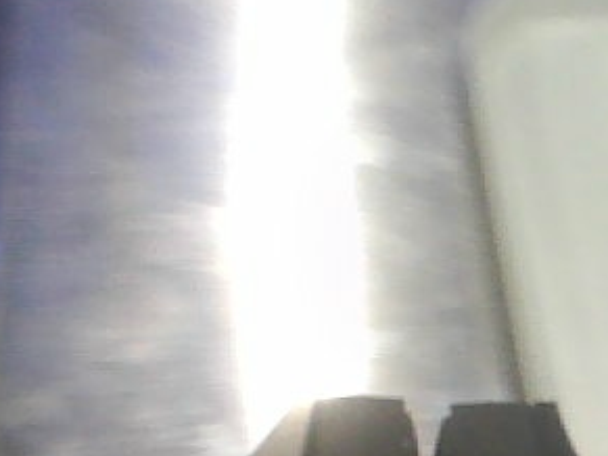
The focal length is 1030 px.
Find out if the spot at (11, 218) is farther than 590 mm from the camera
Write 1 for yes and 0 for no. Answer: 0
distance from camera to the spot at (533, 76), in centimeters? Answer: Approximately 30.1 cm.
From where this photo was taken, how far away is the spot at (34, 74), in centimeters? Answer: It's roughly 30.1 cm from the lens.
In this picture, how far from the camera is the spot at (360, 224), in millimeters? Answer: I'd estimate 280 mm.
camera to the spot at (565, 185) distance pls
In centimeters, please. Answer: Its depth is about 28.3 cm.
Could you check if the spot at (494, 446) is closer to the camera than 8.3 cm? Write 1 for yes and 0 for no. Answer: 0
